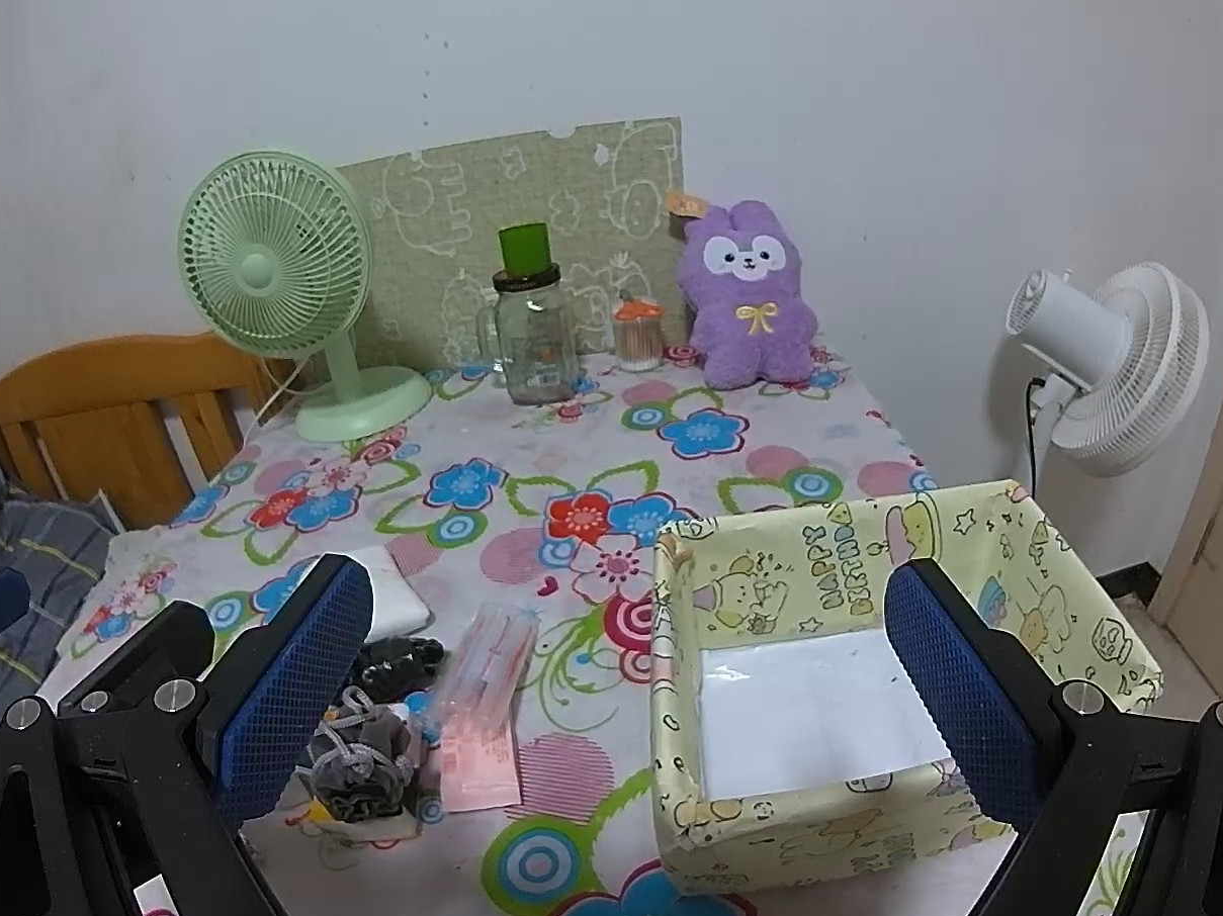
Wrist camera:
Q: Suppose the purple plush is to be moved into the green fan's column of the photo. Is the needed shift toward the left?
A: Yes.
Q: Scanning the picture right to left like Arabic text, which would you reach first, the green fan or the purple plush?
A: The purple plush.
